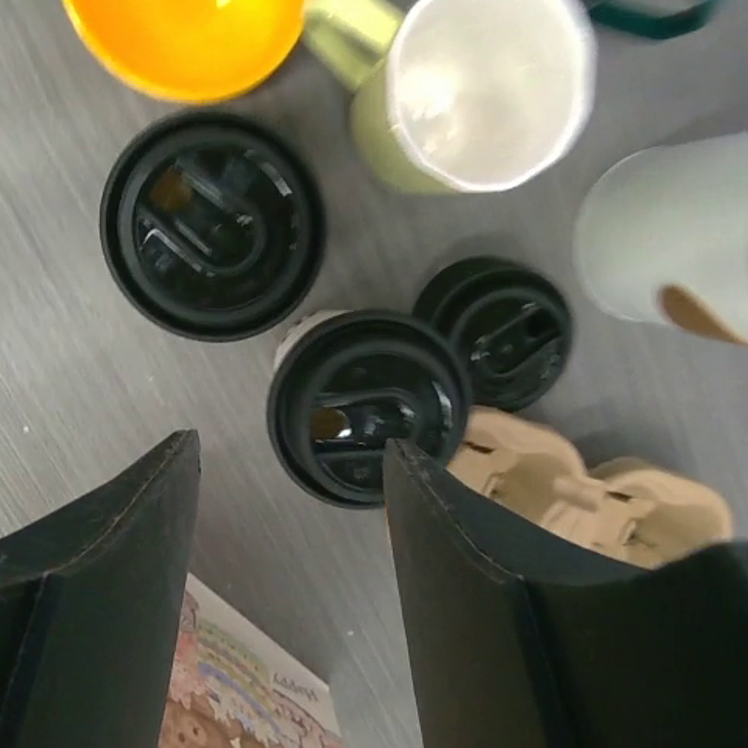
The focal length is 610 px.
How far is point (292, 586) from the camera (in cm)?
40.2
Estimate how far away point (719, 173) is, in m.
0.277
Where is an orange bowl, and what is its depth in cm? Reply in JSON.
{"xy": [178, 50], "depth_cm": 29.1}
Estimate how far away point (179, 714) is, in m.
0.273
